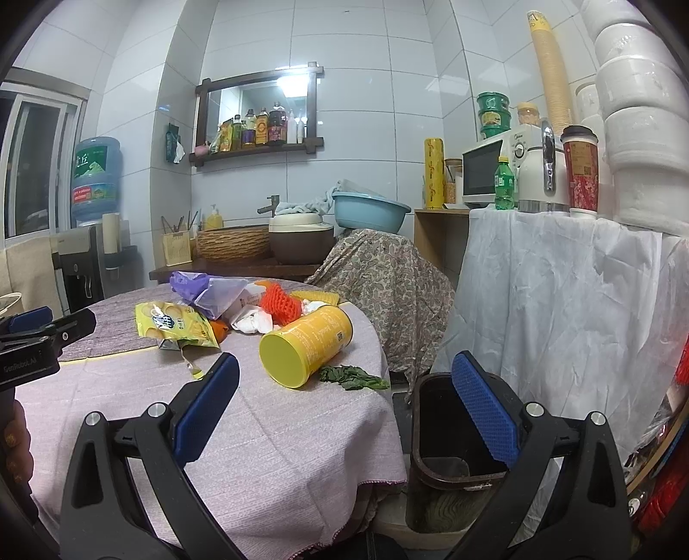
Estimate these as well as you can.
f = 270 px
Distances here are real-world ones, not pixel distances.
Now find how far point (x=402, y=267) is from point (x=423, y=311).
About 20.0 cm.
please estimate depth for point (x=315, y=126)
About 123.7 cm.
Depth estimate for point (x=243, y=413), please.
About 23.7 cm.
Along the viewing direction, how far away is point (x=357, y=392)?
About 28.0 cm.
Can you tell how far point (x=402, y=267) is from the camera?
About 98.4 cm.
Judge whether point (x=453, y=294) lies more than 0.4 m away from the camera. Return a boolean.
True
